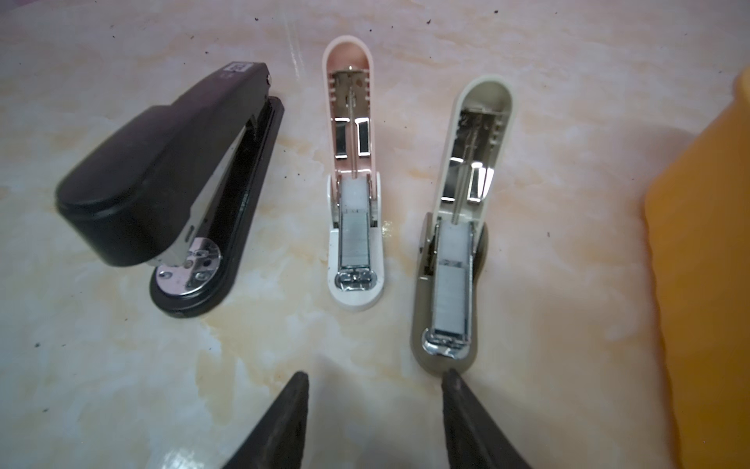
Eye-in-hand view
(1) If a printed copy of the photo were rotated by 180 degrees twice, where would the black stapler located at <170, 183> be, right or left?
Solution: Left.
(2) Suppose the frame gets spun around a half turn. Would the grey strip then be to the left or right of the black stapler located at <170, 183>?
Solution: Left.
